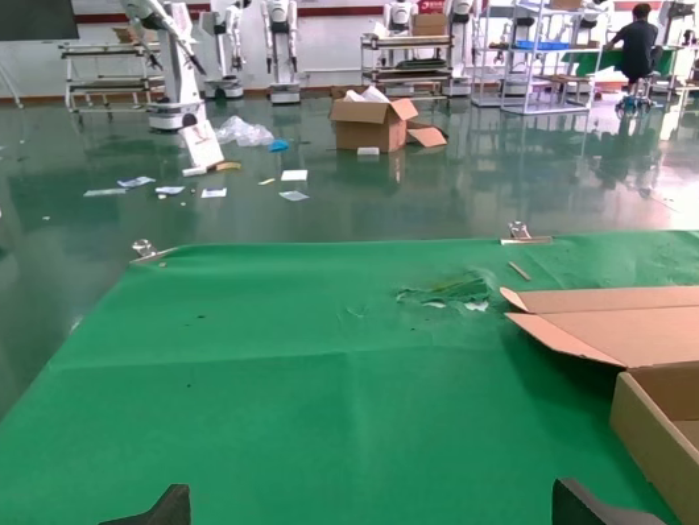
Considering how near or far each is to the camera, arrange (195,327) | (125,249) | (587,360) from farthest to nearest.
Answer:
(125,249) > (195,327) > (587,360)

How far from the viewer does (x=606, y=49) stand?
4.984 meters

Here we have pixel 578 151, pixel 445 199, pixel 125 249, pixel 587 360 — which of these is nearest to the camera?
pixel 587 360

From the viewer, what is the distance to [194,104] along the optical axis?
4.906 m

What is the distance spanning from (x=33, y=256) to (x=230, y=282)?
2.220 metres

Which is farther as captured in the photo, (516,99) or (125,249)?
(516,99)

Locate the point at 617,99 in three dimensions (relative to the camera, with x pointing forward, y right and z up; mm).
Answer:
(5187, 2694, 1634)

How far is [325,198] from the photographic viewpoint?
318.7 cm

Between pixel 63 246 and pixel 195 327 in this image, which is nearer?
pixel 195 327

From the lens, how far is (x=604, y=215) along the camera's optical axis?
9.362ft

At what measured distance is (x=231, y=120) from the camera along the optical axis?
4.568 meters

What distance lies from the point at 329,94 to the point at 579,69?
8.345 feet

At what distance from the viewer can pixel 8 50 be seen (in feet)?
17.535

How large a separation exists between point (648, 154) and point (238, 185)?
3.015 m

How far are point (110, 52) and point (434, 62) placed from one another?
3249mm

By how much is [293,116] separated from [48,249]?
309.3 cm

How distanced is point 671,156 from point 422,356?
4.143m

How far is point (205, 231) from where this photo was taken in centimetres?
281.0

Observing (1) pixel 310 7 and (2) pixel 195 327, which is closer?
(2) pixel 195 327

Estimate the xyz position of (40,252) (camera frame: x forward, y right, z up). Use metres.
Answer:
(2.492, -1.492, 0.047)

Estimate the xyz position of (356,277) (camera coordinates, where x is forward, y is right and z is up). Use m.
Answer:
(0.698, 0.010, -0.021)

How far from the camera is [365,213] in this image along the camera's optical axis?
296.2 centimetres

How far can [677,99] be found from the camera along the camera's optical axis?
5.073 metres
